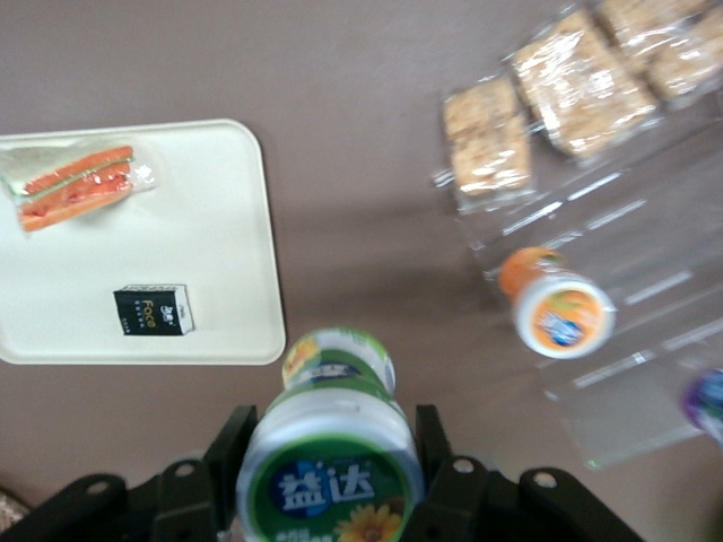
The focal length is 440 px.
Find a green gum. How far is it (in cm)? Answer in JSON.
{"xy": [330, 452], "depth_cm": 12.0}
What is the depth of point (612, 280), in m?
0.433
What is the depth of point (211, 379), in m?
0.525
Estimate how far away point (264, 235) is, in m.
0.457
